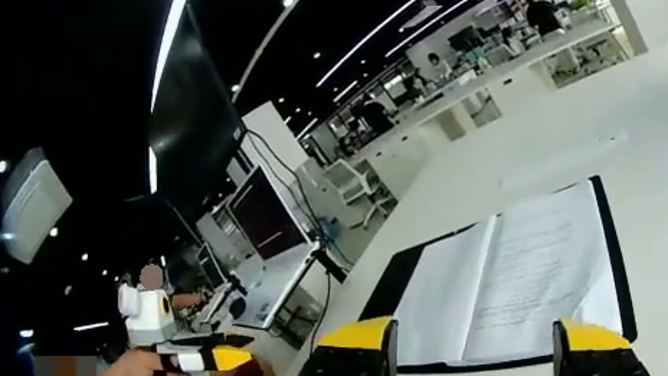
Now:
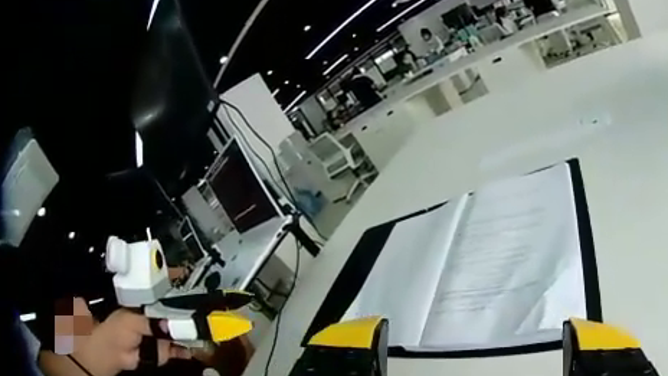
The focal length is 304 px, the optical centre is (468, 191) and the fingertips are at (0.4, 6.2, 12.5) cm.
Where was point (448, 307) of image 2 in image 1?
[488, 322]
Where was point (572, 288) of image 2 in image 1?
[605, 297]
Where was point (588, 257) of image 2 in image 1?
[617, 267]
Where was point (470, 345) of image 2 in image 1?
[513, 355]
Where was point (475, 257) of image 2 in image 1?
[510, 274]
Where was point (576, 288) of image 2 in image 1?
[609, 297]
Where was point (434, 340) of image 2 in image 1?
[476, 354]
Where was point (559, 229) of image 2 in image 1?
[588, 243]
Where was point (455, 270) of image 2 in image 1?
[492, 287]
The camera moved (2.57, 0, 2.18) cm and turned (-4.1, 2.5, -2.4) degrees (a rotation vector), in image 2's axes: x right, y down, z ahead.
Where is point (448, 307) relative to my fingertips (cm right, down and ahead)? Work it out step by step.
In image 1: (488, 322)
Lens distortion: too large to triangulate
Depth ≈ 34.0 cm
Right of the camera ≈ -2.4 cm
Down from the camera ≈ 13.6 cm
Offset = (right, down, depth) - fingertips = (-2.4, 13.6, 34.0) - (0.4, 6.2, 12.5) = (-2.8, 7.4, 21.5) cm
Between the fingers? no
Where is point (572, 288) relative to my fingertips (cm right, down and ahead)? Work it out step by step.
In image 1: (605, 297)
Lens distortion: too large to triangulate
Depth ≈ 27.3 cm
Right of the camera ≈ 10.0 cm
Down from the camera ≈ 9.4 cm
Offset = (right, down, depth) - fingertips = (10.0, 9.4, 27.3) - (0.4, 6.2, 12.5) = (9.6, 3.2, 14.8) cm
Between the fingers? no
